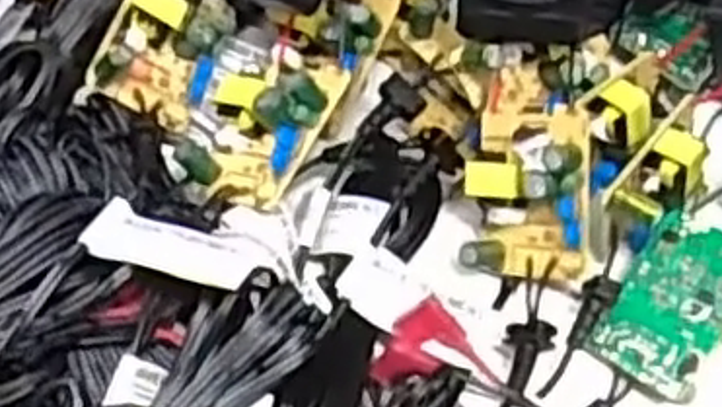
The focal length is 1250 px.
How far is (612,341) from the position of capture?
0.372m

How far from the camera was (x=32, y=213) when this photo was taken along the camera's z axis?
0.343 m

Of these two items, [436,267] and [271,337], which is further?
[436,267]

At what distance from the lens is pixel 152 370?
340mm

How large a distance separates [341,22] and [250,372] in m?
0.120

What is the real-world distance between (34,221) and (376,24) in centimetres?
12.6

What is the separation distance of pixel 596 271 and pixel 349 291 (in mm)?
74

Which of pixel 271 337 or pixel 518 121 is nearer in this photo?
pixel 271 337

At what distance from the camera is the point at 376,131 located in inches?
15.35

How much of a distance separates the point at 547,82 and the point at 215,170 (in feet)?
0.353

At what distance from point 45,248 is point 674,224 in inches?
7.28

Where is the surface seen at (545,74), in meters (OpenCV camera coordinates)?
(0.058, -0.041, 0.391)

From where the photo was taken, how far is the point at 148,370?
34.0 centimetres

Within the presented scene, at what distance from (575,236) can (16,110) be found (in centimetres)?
17.1

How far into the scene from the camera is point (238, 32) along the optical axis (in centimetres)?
42.2

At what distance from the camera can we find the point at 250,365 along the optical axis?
33.3 cm

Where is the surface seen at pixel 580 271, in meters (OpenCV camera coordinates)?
(0.065, 0.020, 0.372)

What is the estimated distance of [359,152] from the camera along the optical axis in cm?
38.8

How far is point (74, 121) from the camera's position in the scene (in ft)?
1.263

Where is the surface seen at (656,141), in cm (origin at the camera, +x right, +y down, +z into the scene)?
(9.0, -1.9, 37.6)
